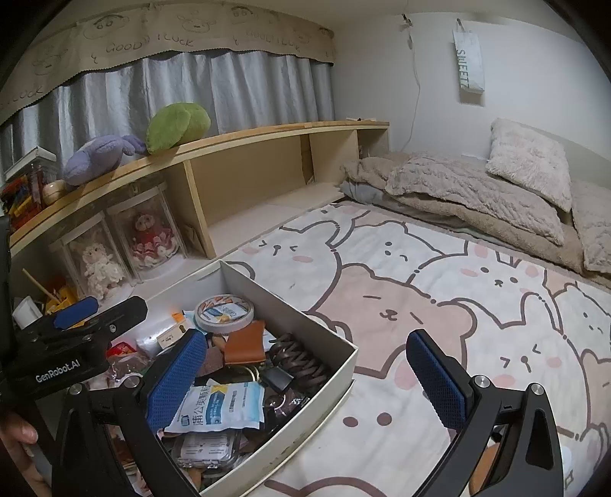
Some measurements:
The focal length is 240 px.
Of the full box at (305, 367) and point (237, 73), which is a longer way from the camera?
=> Point (237, 73).
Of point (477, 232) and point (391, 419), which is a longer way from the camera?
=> Point (477, 232).
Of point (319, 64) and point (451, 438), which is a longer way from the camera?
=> Point (319, 64).
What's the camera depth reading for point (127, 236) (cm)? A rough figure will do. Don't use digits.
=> Forty-five centimetres.
